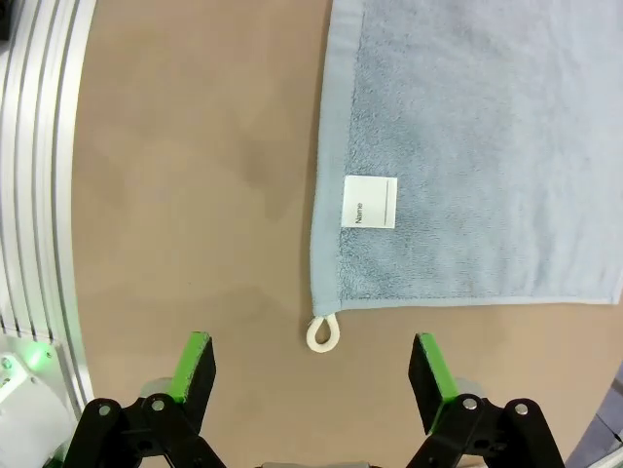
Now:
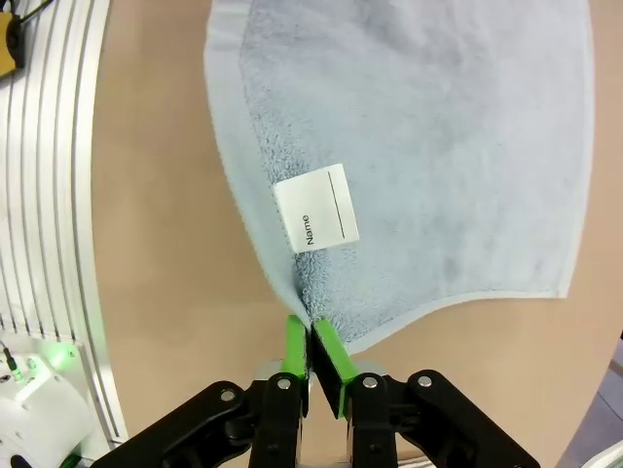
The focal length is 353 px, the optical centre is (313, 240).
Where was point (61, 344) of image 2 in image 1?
[38, 344]
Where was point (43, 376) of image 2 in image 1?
[19, 378]
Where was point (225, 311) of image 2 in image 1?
[225, 321]
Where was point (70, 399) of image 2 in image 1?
[48, 402]
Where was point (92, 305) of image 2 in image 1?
[71, 303]
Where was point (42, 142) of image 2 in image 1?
[22, 121]
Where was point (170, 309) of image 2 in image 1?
[161, 317]
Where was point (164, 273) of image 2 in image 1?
[155, 275]
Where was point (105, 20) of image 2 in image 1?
out of view
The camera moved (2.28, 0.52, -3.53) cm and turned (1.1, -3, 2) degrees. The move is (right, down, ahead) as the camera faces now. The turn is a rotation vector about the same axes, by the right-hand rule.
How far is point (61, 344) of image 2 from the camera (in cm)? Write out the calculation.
Match in image 1: (38, 344)
Lens distortion: too large to triangulate
Depth by eye ≈ 38.6 cm
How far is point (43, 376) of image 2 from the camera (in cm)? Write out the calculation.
Match in image 1: (19, 378)
Lens distortion: too large to triangulate
Depth by eye ≈ 36.2 cm
